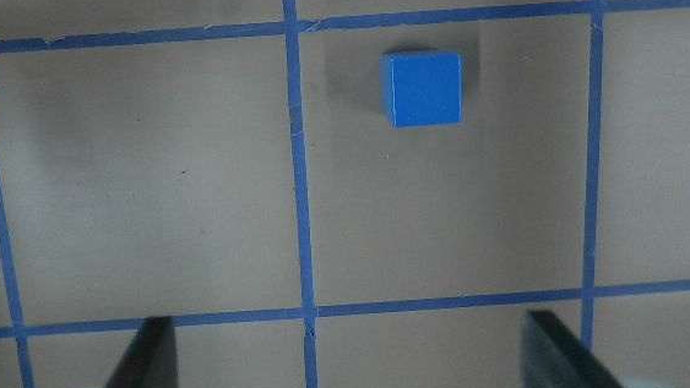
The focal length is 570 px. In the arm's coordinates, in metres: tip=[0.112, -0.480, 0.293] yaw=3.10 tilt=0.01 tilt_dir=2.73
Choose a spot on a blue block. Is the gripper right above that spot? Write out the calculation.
Blue block: at (420, 81)
Spot straight below the gripper: (314, 150)
Offset right in the picture ≈ 0.074 m
Offset up in the picture ≈ 0.056 m
Picture right, in the arm's axes = (cos(yaw), sin(yaw)) = (cos(3.10), sin(3.10)) = (-0.999, 0.042)
Picture up, in the arm's axes = (-sin(yaw), cos(yaw)) = (-0.042, -0.999)
Move = offset right * picture right + offset up * picture up = 0.074 * (-0.999, 0.042) + 0.056 * (-0.042, -0.999) = (-0.076, -0.053) m
Goal = tip + move = (0.112, -0.480) + (-0.076, -0.053) = (0.036, -0.533) m
Distance to move = sqrt((-0.076)^2 + (-0.053)^2) = 0.093 m
Lined up (within 0.02 m)? 0.093 >= 0.02, so no
